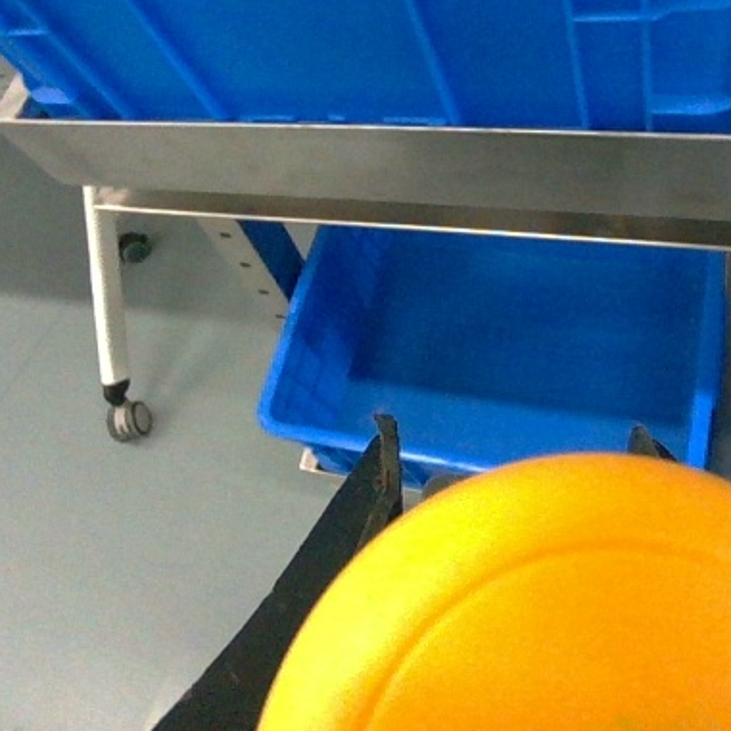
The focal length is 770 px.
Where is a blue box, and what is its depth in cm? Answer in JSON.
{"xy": [378, 327], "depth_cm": 92.0}
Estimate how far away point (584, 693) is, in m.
0.06
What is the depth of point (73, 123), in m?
0.44
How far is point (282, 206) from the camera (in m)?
0.47
